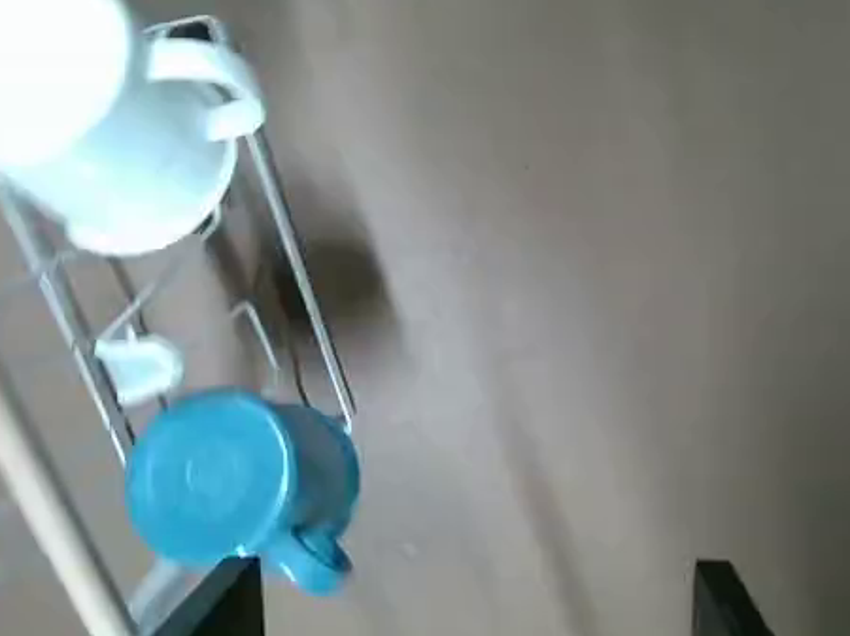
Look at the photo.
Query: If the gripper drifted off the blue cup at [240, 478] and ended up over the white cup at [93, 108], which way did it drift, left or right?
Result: left
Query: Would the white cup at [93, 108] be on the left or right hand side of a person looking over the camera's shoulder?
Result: left
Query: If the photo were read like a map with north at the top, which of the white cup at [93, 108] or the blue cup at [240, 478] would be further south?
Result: the blue cup
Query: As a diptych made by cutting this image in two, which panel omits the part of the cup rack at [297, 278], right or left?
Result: right
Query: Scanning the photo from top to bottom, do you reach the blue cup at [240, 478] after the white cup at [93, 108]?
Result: yes
